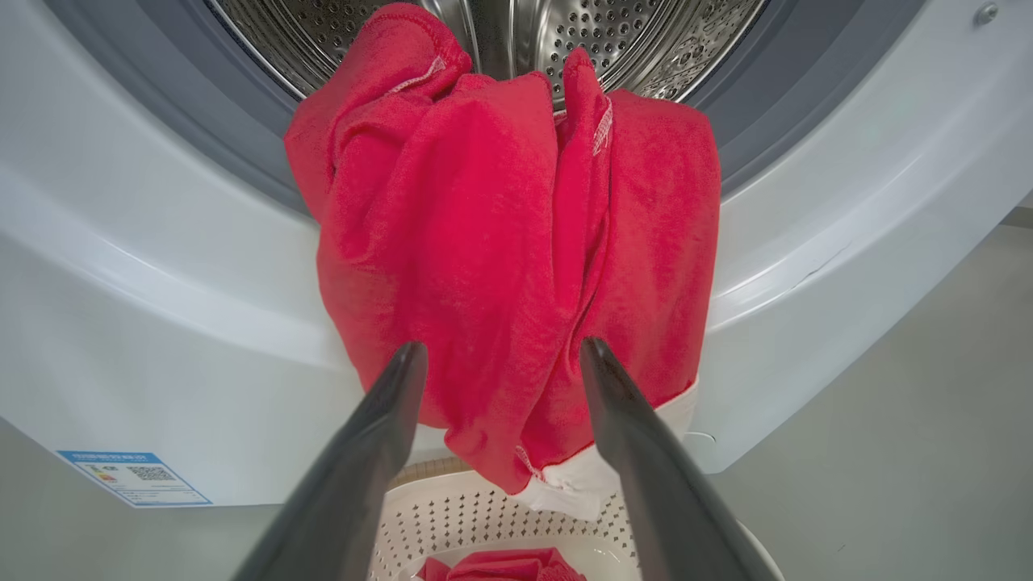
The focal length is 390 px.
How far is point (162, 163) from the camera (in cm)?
14.6
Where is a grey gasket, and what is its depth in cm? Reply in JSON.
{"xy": [241, 145], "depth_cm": 16.1}
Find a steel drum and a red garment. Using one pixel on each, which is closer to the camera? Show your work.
Steel drum: pixel (646, 32), depth ≈ 42.6 cm
Red garment: pixel (500, 241), depth ≈ 14.7 cm
Compare the depths: 14.7 < 42.6
Closer to the camera: red garment
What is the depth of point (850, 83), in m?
0.152
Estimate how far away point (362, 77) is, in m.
0.150
